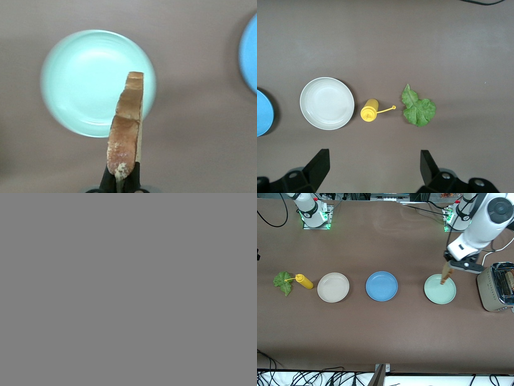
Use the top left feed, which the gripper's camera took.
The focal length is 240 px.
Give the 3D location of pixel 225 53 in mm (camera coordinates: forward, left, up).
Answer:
(456, -188, 83)

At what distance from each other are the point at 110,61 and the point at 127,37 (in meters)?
0.055

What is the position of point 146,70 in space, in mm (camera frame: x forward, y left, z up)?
(456, -34, 49)

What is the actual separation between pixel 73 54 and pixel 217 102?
0.970ft

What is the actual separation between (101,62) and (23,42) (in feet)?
0.501

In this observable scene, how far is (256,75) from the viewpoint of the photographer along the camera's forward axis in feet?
1.471

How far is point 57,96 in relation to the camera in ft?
1.510

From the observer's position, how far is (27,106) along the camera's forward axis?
487 mm

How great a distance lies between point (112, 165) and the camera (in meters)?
0.136

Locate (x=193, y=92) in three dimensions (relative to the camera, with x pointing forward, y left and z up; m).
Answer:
(0.473, -0.128, 0.008)

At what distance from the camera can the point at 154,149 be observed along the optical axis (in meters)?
0.500

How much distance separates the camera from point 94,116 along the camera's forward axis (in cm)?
48.1

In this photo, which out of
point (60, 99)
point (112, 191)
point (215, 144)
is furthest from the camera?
point (215, 144)

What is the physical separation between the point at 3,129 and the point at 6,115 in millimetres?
30

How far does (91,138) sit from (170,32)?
0.263 m

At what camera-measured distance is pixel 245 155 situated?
0.500m

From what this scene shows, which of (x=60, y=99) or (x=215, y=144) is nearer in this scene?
(x=60, y=99)

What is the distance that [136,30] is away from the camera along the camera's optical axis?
0.450 m

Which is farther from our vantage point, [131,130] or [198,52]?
[198,52]

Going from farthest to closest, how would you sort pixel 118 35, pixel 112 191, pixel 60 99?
pixel 60 99 → pixel 118 35 → pixel 112 191

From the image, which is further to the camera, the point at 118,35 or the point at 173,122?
the point at 173,122

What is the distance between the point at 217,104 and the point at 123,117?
0.376 m

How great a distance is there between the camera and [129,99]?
0.165 m
